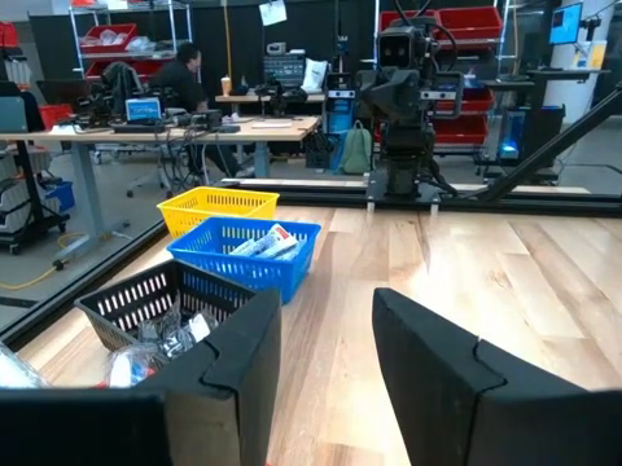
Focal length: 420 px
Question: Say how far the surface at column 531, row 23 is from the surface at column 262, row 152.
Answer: 2.58 m

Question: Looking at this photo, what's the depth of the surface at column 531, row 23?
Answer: 3.43 m

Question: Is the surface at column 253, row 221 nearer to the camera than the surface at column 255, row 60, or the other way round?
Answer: the surface at column 253, row 221

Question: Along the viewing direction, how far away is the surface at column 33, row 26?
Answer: 4.34 m

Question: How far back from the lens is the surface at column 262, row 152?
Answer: 2.42 m

